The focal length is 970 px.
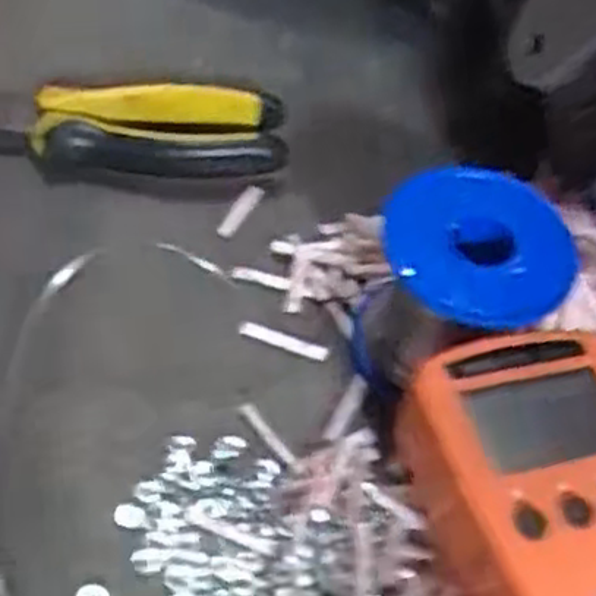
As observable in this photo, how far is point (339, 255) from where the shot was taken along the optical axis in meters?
0.377

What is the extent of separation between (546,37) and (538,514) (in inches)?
6.79

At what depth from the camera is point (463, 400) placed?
272 millimetres

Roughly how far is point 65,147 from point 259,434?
0.491 ft

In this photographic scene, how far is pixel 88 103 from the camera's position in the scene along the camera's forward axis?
1.321 ft

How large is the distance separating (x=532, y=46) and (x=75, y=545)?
0.228 metres

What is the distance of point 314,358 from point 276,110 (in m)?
0.117

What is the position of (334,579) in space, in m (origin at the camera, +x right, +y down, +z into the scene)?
(0.011, 0.084, 0.293)

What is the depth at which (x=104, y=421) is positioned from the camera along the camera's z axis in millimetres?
327

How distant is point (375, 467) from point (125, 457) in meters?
0.083

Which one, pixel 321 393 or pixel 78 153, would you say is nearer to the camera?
pixel 321 393

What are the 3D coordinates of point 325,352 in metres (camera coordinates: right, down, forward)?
(0.010, 0.019, 0.353)

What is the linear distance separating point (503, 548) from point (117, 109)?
0.252 metres

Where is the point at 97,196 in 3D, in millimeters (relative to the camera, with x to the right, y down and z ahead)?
(-84, -42, 400)

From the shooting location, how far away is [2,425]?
322 mm

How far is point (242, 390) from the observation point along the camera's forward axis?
1.125 ft

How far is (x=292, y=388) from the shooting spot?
0.345 metres

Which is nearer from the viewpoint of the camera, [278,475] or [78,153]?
[278,475]

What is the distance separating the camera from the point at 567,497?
0.838 feet

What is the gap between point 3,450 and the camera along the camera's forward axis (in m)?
0.315
